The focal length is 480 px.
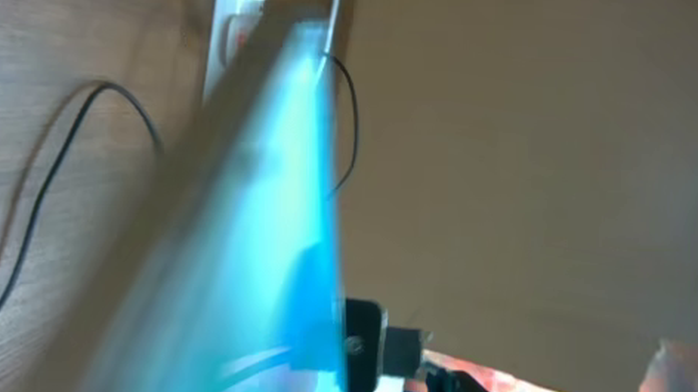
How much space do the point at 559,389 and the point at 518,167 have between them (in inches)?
16.63

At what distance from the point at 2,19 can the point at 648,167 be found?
800 mm

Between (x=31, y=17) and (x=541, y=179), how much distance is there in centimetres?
70.7

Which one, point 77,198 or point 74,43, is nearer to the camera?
point 74,43

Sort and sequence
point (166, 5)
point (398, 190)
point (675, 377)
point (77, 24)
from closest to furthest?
point (77, 24), point (166, 5), point (398, 190), point (675, 377)

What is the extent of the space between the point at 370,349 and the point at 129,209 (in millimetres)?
277

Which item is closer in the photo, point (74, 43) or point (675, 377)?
point (74, 43)

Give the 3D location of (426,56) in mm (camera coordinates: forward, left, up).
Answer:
(785, -126, 224)

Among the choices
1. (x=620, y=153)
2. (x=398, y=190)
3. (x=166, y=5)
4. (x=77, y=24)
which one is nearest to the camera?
(x=77, y=24)

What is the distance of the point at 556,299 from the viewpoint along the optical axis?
81.5cm

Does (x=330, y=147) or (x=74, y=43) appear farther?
(x=330, y=147)

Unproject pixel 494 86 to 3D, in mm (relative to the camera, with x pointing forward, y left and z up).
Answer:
(766, -231, 173)

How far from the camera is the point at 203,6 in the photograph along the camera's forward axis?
0.423m

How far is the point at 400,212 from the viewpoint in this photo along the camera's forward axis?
33.76 inches

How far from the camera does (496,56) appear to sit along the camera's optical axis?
0.756 m

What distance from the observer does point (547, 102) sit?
29.50 inches

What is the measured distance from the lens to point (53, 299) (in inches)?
13.50

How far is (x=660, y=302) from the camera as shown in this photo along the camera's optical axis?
2.530ft

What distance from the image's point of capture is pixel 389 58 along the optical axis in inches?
31.60

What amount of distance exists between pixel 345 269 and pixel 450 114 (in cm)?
34.7

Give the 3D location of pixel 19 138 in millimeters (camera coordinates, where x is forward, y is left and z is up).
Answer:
(286, 195, 34)

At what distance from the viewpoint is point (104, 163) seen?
0.358 metres

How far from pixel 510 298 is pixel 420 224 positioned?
0.676ft
